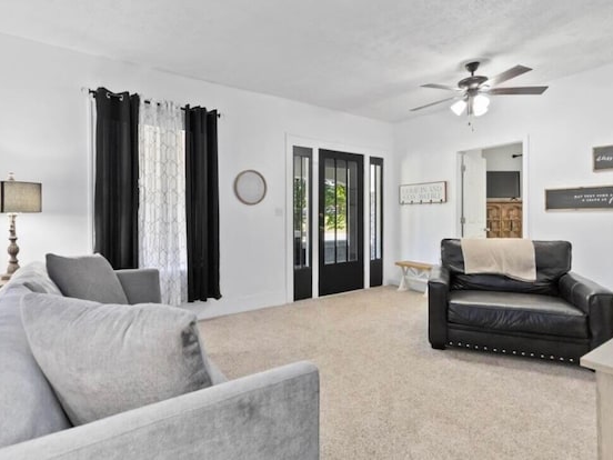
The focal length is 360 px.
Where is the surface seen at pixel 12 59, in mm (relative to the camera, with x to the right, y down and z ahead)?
(-2409, -1397, 2921)

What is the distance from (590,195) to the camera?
3.71 m

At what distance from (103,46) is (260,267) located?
270 centimetres

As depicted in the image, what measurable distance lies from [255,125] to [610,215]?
3820mm

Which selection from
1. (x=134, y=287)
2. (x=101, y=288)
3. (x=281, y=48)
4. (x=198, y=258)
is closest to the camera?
(x=101, y=288)

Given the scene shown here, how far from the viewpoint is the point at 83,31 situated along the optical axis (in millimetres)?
2855

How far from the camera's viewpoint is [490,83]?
335 centimetres

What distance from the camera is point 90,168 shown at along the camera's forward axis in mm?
3271

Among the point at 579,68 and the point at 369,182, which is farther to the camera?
the point at 369,182

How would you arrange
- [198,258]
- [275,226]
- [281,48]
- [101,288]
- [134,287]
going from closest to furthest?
[101,288] < [134,287] < [281,48] < [198,258] < [275,226]

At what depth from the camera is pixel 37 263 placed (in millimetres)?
2084

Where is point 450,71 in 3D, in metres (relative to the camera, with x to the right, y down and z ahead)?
(1.46, -1.61, 3.71)

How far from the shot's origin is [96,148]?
3.21 m

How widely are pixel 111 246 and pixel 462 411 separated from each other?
3.05m

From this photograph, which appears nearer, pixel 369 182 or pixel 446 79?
pixel 446 79

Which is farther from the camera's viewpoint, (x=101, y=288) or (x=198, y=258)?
(x=198, y=258)

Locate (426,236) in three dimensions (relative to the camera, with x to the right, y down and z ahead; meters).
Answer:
(1.77, 0.09, 5.36)

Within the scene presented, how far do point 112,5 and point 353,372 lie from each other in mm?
3074

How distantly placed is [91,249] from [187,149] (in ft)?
4.31

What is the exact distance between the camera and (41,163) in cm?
305

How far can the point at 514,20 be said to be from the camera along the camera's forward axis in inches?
108

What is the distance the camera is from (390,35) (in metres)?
2.95

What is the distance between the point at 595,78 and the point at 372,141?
2643 millimetres
